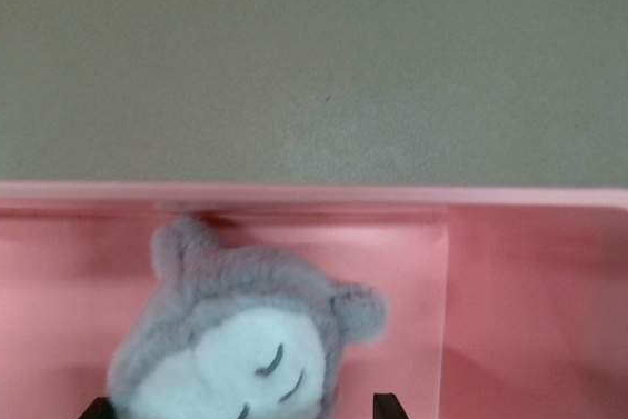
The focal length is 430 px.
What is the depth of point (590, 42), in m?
0.190
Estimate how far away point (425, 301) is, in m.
0.201
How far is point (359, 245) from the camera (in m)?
0.198
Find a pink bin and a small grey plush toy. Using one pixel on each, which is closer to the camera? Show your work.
Pink bin: pixel (502, 352), depth ≈ 16.2 cm
Small grey plush toy: pixel (223, 371), depth ≈ 12.9 cm
Compare the depths: 12.9 < 16.2
Closer: small grey plush toy
